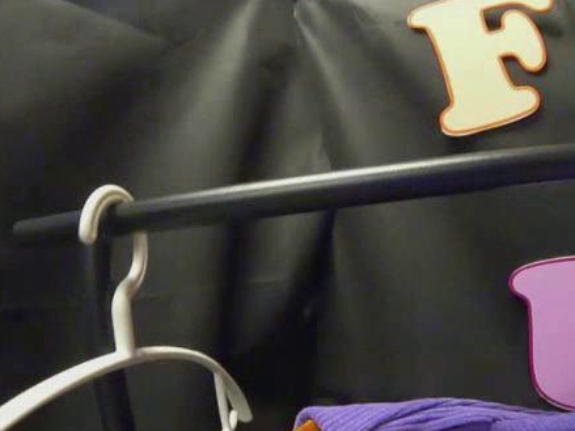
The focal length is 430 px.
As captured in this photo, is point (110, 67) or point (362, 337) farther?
point (362, 337)

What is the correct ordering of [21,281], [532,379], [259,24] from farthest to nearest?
[259,24]
[532,379]
[21,281]

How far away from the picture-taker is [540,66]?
1.715 feet

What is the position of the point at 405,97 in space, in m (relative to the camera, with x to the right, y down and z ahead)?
(0.191, -0.224, 0.648)

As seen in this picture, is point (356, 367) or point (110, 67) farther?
point (356, 367)

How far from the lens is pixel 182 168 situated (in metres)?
0.489

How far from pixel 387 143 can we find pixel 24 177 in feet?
1.715

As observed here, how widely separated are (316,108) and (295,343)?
0.464 m

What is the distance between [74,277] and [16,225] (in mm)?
179

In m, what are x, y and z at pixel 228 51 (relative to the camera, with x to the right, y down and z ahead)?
(-0.098, -0.288, 0.603)

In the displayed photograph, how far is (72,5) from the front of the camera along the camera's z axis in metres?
0.389

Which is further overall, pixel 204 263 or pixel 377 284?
pixel 377 284

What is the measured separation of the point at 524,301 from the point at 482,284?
0.070m

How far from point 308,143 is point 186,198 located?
53.3 centimetres

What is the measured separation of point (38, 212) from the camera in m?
0.345

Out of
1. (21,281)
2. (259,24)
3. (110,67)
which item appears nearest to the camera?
(21,281)

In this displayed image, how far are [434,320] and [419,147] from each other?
303 mm

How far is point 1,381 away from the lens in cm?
28.8

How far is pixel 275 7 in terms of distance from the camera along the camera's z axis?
752mm

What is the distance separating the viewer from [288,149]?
2.139ft

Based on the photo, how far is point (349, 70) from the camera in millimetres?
718

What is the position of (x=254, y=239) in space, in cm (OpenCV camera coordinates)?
(-4.3, 3.4, 53.7)

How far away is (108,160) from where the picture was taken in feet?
1.366
